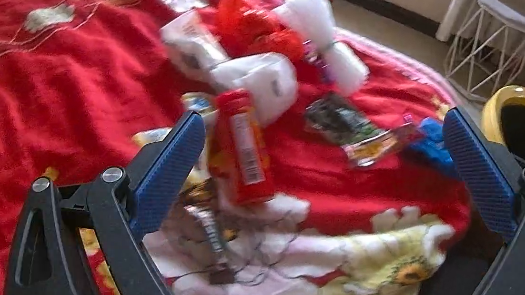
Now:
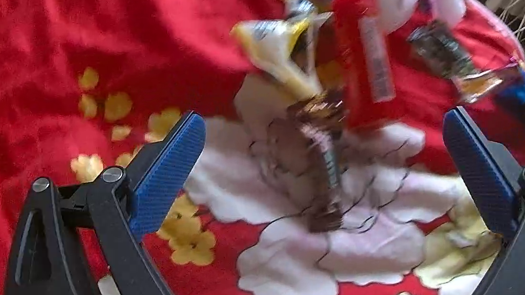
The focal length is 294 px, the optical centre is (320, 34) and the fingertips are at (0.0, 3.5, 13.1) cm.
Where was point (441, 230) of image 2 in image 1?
[336, 282]
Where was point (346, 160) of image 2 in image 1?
[238, 229]
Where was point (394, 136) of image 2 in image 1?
[278, 208]
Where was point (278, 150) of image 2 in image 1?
[182, 224]
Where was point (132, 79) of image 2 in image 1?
[78, 175]
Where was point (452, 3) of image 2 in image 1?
[348, 71]
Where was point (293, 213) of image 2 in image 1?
[197, 270]
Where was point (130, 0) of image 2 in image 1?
[71, 109]
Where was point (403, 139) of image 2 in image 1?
[286, 210]
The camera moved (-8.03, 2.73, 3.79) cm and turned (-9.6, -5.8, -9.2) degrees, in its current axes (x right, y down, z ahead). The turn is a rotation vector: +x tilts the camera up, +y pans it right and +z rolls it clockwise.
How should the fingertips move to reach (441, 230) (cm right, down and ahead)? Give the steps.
Same point in image 1: (336, 282)
Lens distortion: too large to triangulate
Depth by eye ≈ 15.2 cm
Right of the camera ≈ 8.1 cm
Down from the camera ≈ 13.1 cm
Offset = (right, down, depth) - fingertips = (8.1, 13.1, 15.2) - (0.0, 3.5, 13.1) = (8.1, 9.6, 2.1) cm
Is that point where the fingertips would close? no
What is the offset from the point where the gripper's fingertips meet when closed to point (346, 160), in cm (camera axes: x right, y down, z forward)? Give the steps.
Same point in image 1: (238, 229)
Lens distortion: too large to triangulate
Depth by eye ≈ 16.9 cm
Right of the camera ≈ 1.6 cm
Down from the camera ≈ 7.8 cm
Offset = (right, down, depth) - fingertips = (1.6, 7.8, 16.9) - (0.0, 3.5, 13.1) = (1.6, 4.3, 3.8) cm
Is that point where the fingertips would close? no
